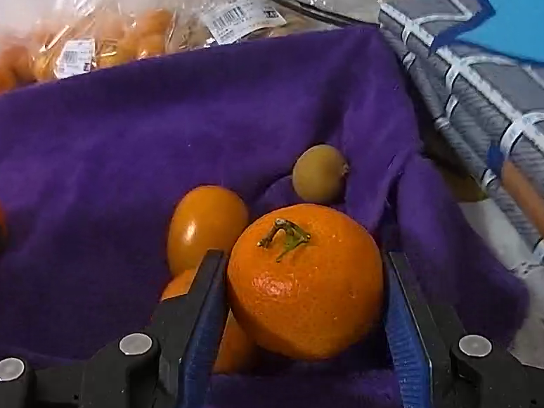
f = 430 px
Q1. How far from the camera would you say the similar fruit seen at (303, 269) is?
A1. 99 mm

Q2. Teleop here, how wide is the similar fruit seen at (303, 269) so I can set the jaws?
A2. 39 mm

Q3. How far apart, point to point, are the similar fruit seen at (303, 269) and the purple towel seen at (88, 164)?
A3. 205 mm

